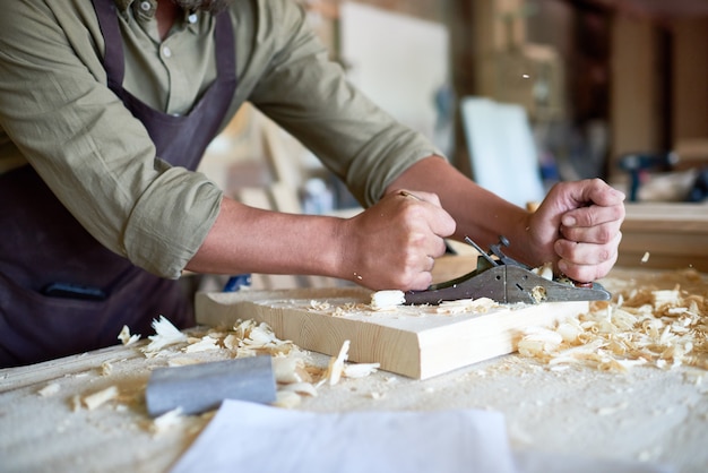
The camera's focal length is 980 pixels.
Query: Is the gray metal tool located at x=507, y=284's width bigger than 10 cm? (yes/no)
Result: no
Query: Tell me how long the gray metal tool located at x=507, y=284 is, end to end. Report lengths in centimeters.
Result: I make the gray metal tool located at x=507, y=284 about 23.3 cm.
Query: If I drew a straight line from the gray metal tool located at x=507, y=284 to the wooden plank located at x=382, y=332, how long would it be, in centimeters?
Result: Roughly 18.3 cm in a straight line.
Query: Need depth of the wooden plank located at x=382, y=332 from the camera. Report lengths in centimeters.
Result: The wooden plank located at x=382, y=332 sits about 101.8 cm away.
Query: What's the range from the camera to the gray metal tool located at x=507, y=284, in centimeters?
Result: It's about 112.0 cm away.
